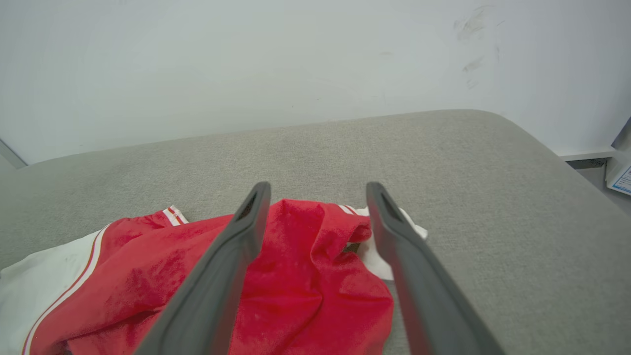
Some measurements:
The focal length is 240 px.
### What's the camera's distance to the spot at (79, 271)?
25.2 cm

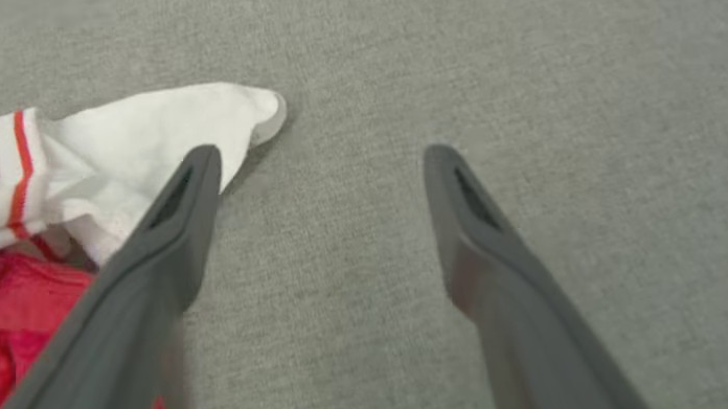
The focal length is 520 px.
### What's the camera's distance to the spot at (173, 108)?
19.2 cm

